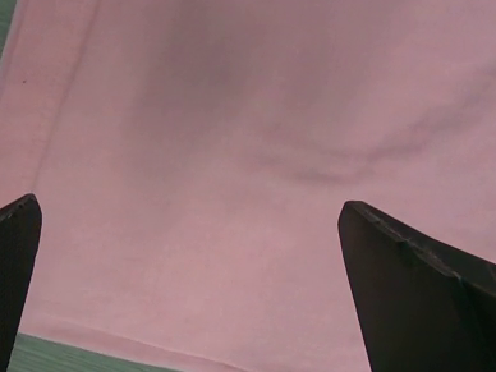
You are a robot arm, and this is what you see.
left or right to line up w/ the salmon-pink cloth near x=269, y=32? Right
How far forward along the gripper's pointing direction does the salmon-pink cloth sit relative to the gripper's fingertips? [millimetres] 76 mm
